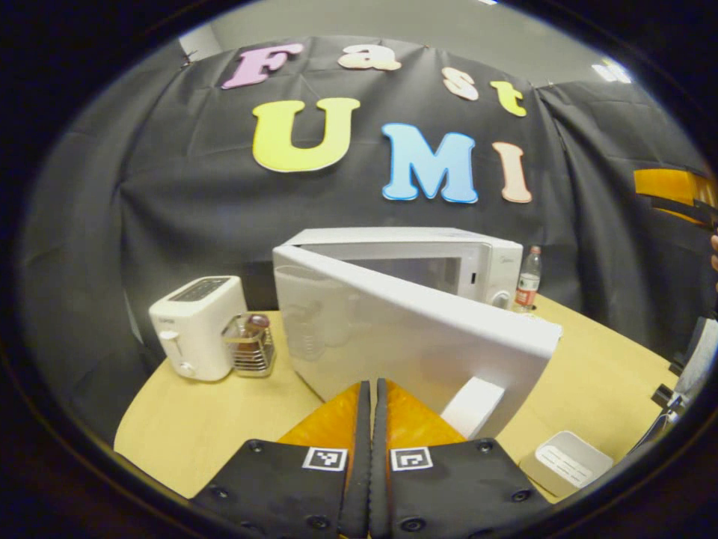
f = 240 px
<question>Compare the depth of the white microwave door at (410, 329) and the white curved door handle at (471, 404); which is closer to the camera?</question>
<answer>The white curved door handle is the nearer one.</answer>
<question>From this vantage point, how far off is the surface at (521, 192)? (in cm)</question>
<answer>Roughly 77.9 cm.</answer>
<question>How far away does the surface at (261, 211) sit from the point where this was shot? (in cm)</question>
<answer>It's about 64.6 cm away.</answer>
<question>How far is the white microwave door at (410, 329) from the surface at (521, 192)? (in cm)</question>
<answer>Somewhere around 98.8 cm.</answer>
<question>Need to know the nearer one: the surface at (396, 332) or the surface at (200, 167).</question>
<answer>Should be the surface at (396, 332).</answer>
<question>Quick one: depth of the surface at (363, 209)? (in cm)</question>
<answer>Roughly 70.9 cm.</answer>
